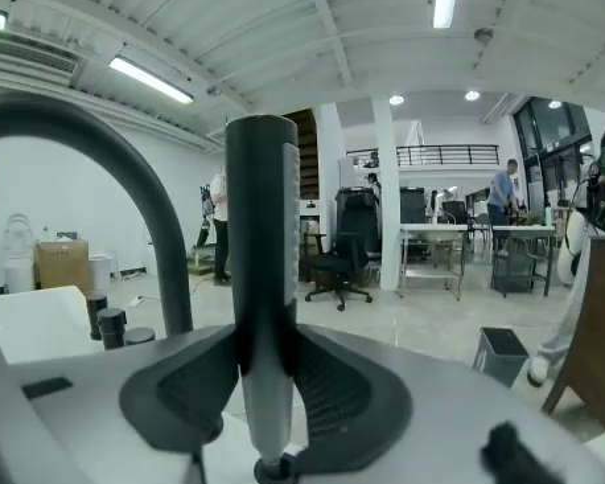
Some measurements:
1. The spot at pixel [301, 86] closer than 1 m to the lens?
No.
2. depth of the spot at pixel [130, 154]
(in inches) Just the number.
3.4
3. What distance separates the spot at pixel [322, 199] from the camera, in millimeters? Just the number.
3030
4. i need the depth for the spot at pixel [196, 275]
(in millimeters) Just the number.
2990
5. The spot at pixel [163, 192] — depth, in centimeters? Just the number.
11.5
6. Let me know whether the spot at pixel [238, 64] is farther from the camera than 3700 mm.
No.
